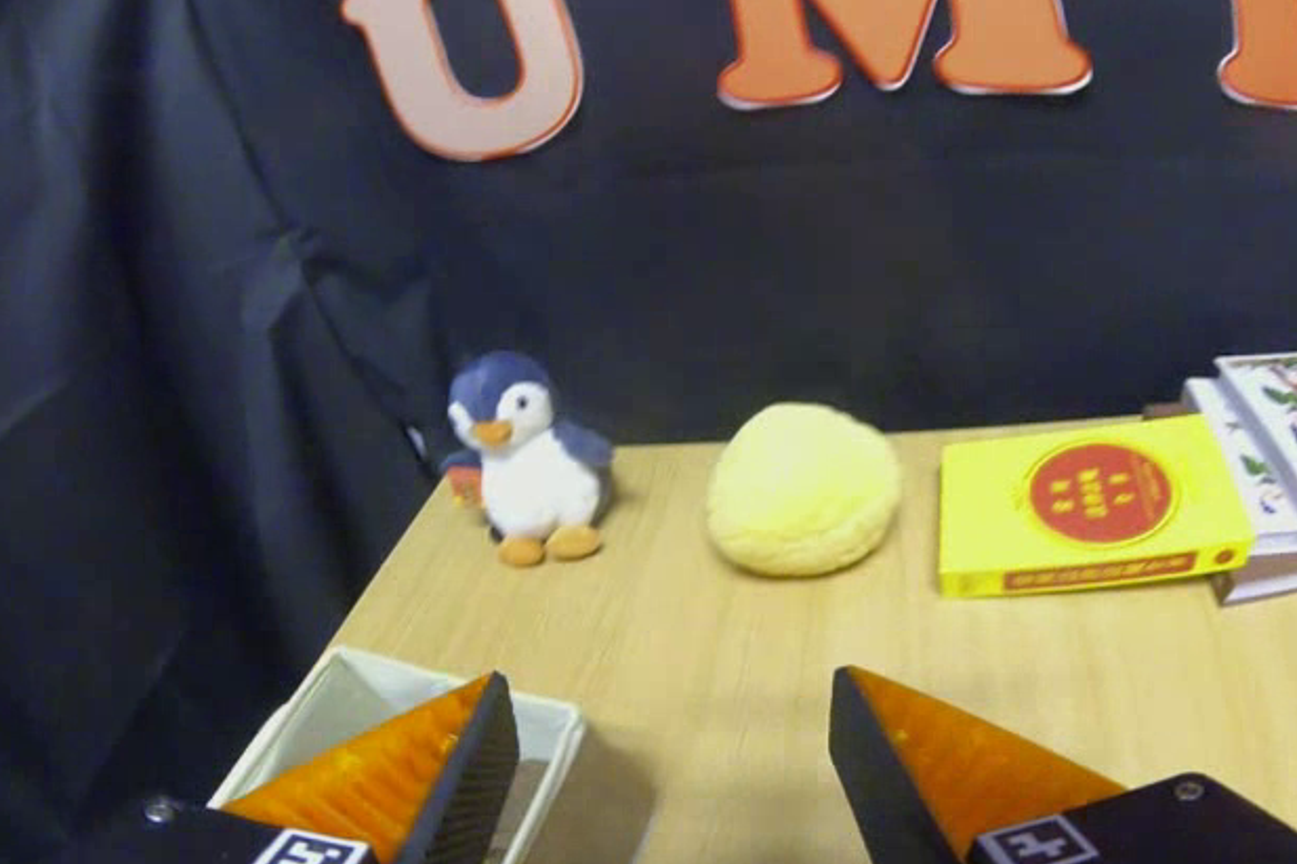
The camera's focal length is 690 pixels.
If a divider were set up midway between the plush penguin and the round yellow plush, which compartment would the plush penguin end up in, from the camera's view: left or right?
left
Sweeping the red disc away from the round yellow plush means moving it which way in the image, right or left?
right
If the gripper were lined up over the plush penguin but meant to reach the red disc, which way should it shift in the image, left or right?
right
